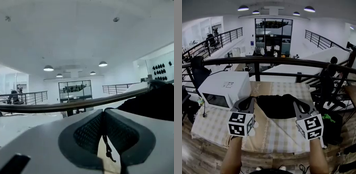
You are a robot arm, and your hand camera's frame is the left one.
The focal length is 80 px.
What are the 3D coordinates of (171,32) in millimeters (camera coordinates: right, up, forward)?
(2691, 1651, 1225)

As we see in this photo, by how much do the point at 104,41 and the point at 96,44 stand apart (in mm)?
472

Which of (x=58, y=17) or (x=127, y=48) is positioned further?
(x=127, y=48)

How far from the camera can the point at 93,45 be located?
371.5 cm

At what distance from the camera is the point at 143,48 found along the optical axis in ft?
8.442

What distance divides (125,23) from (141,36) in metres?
0.890

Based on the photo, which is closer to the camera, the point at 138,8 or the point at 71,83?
the point at 138,8

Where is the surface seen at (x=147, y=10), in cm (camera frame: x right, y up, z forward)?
(201.3, 262.5, 139.4)

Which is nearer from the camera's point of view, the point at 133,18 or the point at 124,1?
the point at 124,1

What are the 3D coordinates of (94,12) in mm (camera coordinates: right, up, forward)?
(125, 2383, 1835)

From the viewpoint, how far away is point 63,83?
6.227 metres

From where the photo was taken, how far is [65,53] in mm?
4275

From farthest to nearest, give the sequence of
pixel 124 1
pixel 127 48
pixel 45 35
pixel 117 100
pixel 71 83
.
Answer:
pixel 71 83 → pixel 127 48 → pixel 45 35 → pixel 124 1 → pixel 117 100

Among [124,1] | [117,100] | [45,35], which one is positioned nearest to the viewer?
[117,100]

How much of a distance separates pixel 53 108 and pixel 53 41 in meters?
3.468

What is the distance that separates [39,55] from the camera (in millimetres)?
3963

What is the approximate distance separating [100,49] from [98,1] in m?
2.761

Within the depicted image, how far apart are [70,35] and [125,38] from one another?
272.1 centimetres

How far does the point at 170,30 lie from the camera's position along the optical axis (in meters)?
1.228

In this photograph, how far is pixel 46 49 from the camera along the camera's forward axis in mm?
3587

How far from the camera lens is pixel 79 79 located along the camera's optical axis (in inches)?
248.36

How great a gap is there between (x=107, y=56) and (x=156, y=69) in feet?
10.812

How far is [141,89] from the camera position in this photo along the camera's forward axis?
0.945m
